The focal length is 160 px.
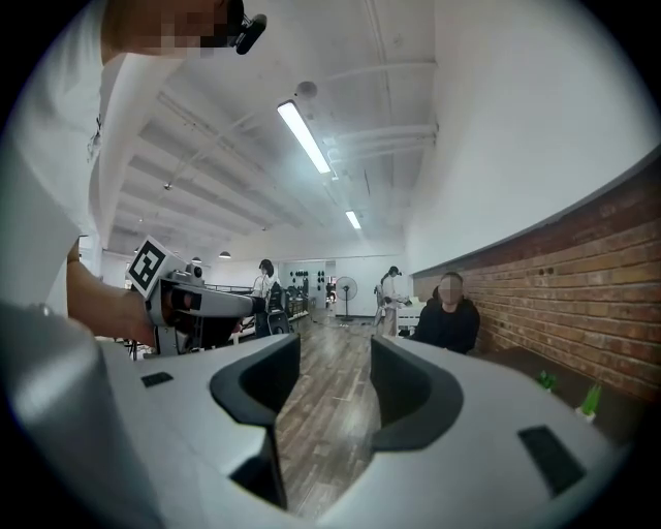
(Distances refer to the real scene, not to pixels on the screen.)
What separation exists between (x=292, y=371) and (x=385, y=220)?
15.984 ft

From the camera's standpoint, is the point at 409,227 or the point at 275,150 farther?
the point at 409,227

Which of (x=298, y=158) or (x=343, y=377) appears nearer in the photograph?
(x=343, y=377)

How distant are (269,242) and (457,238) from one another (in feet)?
17.39

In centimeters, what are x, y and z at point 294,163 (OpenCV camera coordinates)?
(-74.8, -173.3, 250.6)

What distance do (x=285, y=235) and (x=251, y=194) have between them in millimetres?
2019

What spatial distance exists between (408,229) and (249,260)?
5.21m

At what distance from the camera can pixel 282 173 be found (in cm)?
275.2

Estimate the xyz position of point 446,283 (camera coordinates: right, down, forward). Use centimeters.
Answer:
(83.1, 18.1, 102.5)

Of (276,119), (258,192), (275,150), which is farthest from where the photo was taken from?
(258,192)

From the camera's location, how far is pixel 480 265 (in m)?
1.10

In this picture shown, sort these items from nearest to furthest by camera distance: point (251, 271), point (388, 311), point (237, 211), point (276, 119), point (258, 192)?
point (276, 119), point (388, 311), point (258, 192), point (237, 211), point (251, 271)

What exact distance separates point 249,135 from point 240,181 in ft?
4.37

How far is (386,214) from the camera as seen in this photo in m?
4.14

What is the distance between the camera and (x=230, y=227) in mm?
4568

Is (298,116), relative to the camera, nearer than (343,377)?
Yes

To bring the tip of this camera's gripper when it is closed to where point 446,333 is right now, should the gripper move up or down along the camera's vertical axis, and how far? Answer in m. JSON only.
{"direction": "down", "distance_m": 0.508}

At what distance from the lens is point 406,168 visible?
2.34 metres

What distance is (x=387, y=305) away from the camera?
9.041 ft

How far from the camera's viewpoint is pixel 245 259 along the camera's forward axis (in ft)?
16.66

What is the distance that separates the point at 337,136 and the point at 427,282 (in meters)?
3.04

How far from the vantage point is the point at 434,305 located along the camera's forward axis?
1179 mm

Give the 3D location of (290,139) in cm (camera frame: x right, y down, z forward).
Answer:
(-69.1, -181.5, 197.2)

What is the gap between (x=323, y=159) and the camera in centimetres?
189.1

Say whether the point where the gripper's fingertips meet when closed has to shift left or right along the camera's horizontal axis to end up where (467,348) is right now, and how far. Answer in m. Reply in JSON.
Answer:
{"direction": "right", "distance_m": 0.970}

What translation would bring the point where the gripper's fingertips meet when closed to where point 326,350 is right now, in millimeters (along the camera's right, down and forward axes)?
(-164, 1600, 2479)

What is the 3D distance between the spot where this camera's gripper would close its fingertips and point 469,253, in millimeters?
1560
